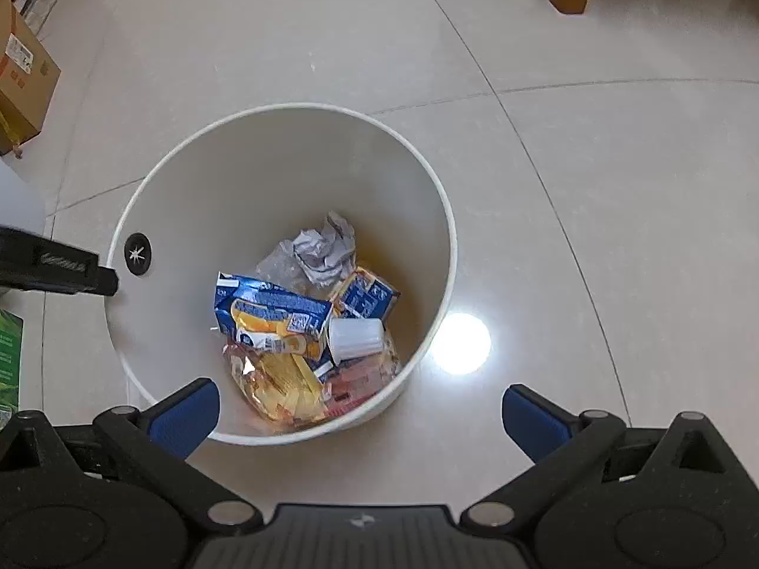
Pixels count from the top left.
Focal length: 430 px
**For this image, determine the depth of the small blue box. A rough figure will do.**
~39 centimeters

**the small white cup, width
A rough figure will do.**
~5 centimeters

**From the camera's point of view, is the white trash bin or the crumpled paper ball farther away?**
the crumpled paper ball

